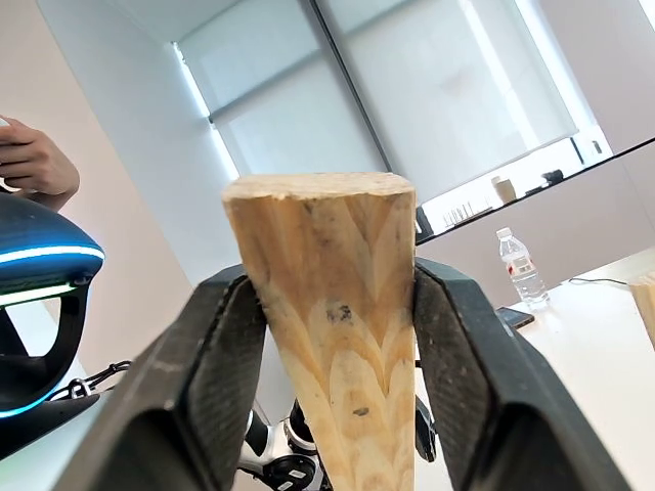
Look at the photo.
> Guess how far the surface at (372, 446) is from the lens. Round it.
The surface at (372, 446) sits about 10 centimeters away.
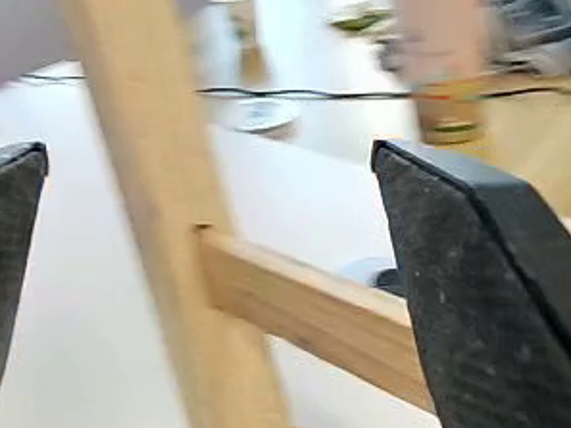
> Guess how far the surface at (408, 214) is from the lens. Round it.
The surface at (408, 214) sits about 9 centimeters away.
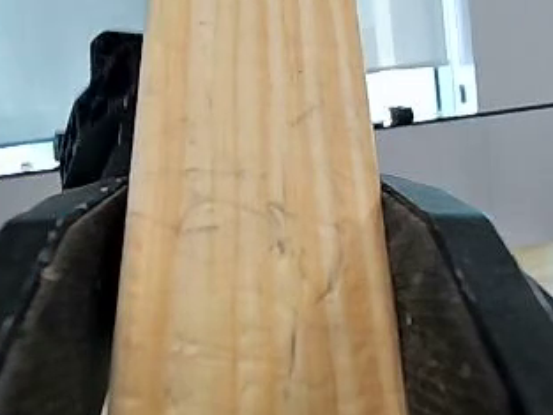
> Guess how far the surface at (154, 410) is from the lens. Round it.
The surface at (154, 410) sits about 7 centimeters away.
